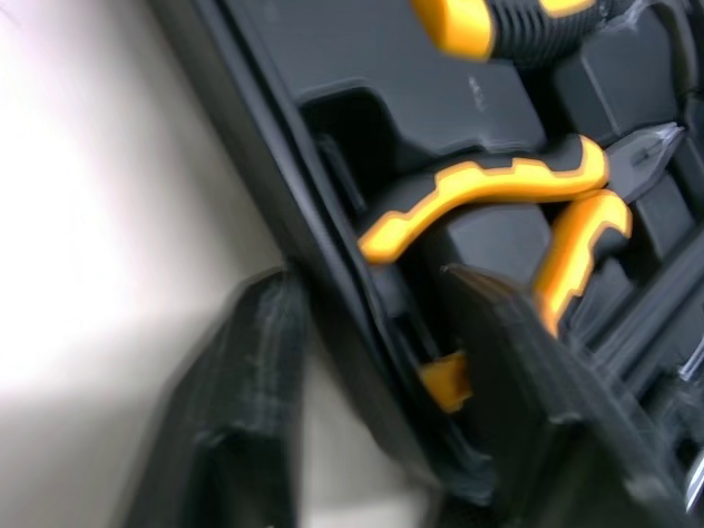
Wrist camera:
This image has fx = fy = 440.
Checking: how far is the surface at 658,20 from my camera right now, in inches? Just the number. 6.3
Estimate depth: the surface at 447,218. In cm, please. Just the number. 10.1
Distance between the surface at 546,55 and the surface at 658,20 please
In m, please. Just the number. 0.067
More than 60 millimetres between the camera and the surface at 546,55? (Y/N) Y
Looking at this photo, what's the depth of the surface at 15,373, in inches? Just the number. 3.0
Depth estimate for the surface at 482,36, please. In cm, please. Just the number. 11.4
